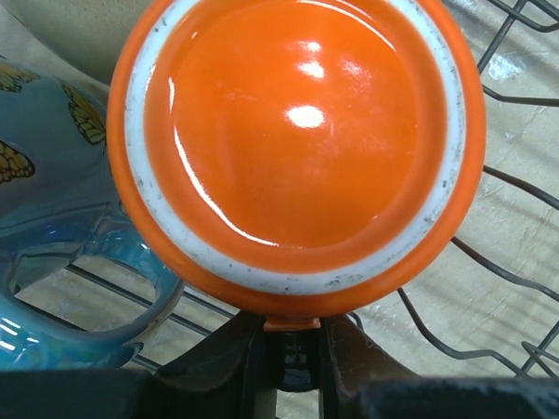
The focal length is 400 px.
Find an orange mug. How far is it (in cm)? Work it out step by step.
Location: (296, 107)
Edges: (111, 164), (481, 164)
Apparent size = 481 - 111 = 370 px
Actual size ~ 7.6 cm
Distance from the camera = focal length * actual size / apparent size = 400 * 7.6 / 370 = 8.2 cm
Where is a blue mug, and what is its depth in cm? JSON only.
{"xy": [20, 204], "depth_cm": 10.7}
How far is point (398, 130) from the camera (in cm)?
8.2
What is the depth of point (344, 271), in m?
0.085
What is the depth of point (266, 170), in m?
0.085
